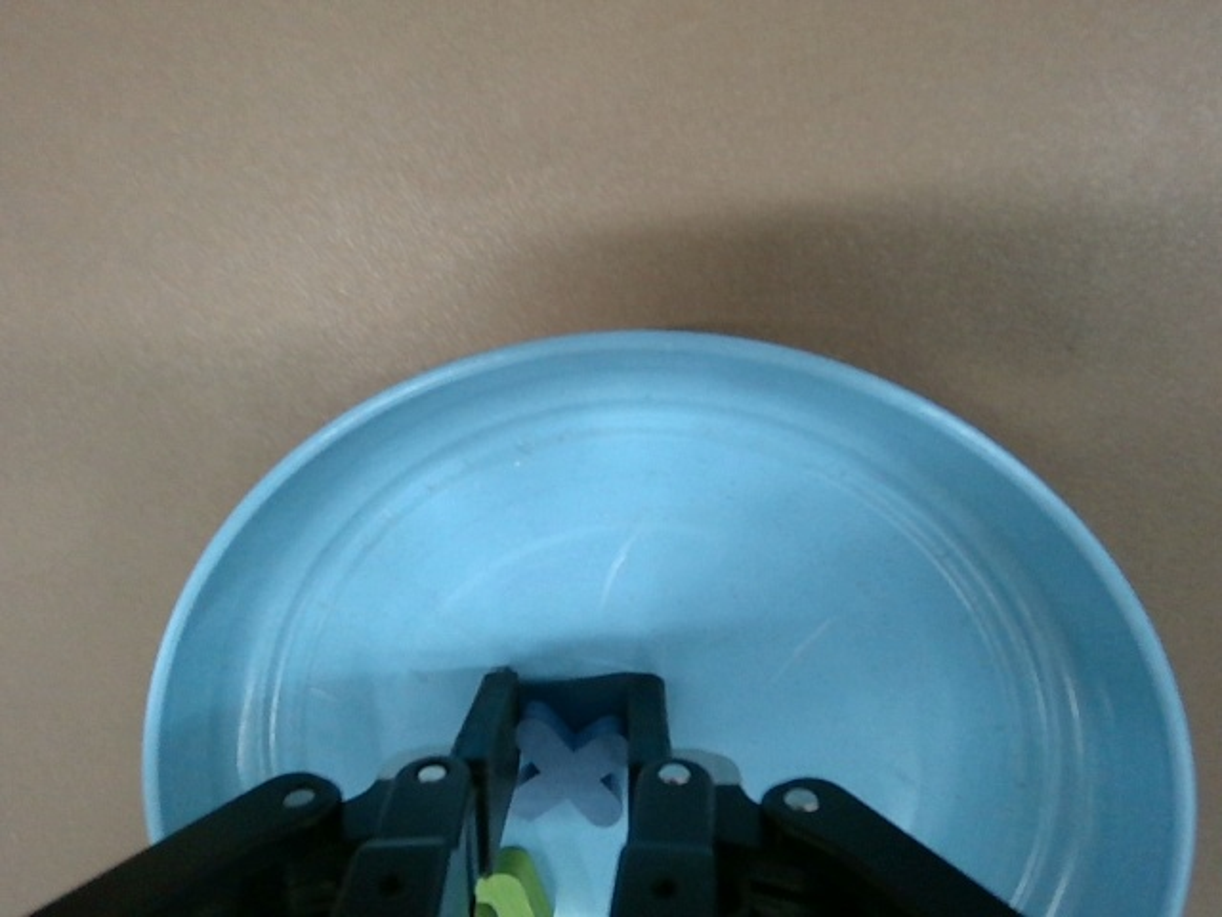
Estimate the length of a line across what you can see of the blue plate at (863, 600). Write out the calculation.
True span: about 17.0 cm
Edges: (198, 566), (1159, 650)
Span in pixels = sqrt((1159 - 198)^2 + (650 - 566)^2) = 965 px
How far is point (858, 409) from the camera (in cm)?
12.6
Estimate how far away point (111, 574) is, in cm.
16.7
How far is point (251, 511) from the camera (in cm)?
13.2
